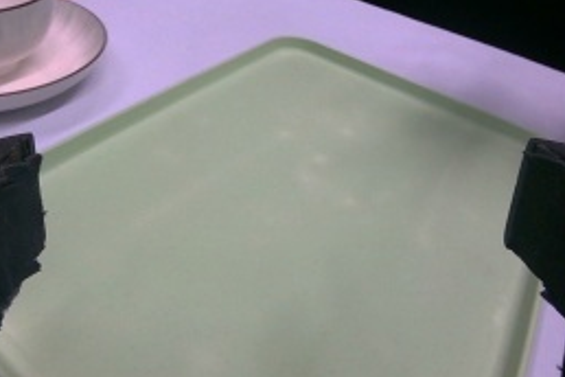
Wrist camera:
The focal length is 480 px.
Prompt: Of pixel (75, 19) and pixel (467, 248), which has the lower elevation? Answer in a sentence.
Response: The one that's lower is pixel (467, 248).

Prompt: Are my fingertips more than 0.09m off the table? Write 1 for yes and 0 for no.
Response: 1.

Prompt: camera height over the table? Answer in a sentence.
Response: The camera is 0.202m above the table.

